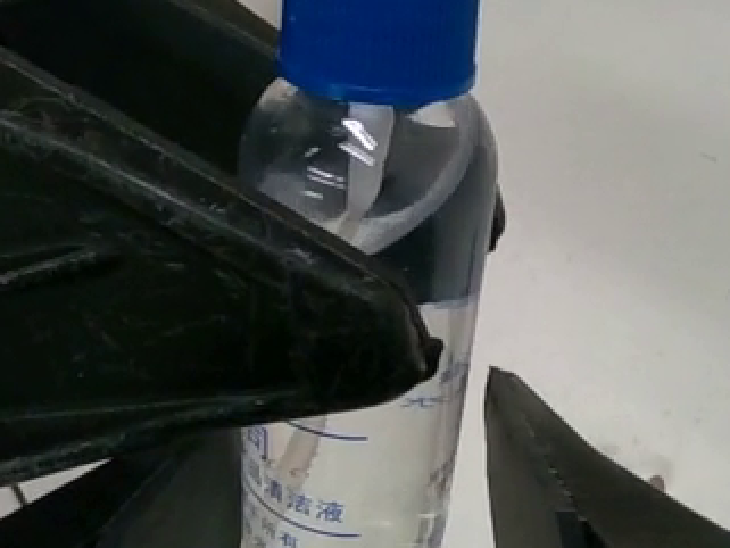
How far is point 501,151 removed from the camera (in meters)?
0.543

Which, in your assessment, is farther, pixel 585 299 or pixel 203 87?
pixel 585 299

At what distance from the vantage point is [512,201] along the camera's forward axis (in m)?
0.518

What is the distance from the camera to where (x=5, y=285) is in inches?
4.10

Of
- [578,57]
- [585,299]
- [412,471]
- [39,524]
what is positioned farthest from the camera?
[578,57]

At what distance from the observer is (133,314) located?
0.104 meters

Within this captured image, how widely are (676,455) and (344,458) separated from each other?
31.5cm

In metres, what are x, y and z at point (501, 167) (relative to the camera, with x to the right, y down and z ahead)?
(0.082, -0.064, 0.537)

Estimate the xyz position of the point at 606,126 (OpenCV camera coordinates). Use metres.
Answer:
(0.137, -0.084, 0.507)

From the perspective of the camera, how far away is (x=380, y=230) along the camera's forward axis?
0.339ft

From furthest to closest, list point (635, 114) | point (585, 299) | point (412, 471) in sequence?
point (635, 114) → point (585, 299) → point (412, 471)

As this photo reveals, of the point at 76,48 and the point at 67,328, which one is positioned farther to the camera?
the point at 76,48

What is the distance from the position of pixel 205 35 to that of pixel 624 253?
36.3 cm

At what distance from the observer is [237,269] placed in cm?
9.7

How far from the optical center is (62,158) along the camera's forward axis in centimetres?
9.5

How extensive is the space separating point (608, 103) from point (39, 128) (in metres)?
0.462

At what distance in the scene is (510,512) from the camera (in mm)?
110

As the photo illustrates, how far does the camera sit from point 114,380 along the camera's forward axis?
109 mm

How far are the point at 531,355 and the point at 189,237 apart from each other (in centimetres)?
38.1

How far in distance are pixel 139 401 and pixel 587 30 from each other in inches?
19.76

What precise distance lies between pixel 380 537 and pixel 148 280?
0.051 meters

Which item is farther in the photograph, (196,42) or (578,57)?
(578,57)

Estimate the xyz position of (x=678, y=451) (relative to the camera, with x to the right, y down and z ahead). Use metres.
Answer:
(0.139, 0.079, 0.393)
